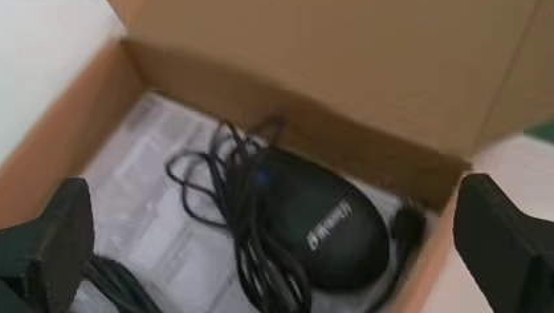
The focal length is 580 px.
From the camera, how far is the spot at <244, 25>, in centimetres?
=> 31.5 centimetres
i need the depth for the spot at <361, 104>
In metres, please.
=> 0.282 metres
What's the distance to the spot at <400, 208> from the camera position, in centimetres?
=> 31.3 centimetres
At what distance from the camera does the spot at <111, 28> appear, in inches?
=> 17.2 inches
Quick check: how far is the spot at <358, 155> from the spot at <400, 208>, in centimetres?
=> 3.7 centimetres
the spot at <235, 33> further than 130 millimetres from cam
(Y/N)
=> Y
